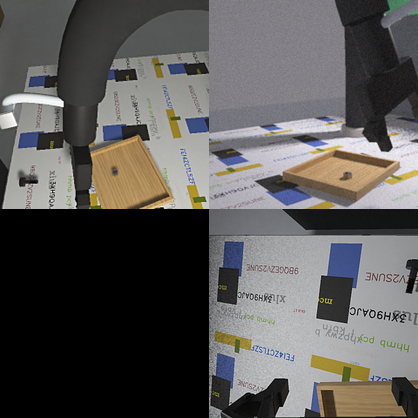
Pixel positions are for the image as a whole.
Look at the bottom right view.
Is the bolt at (414,269) less than 7cm away from the gripper tips or not?
No
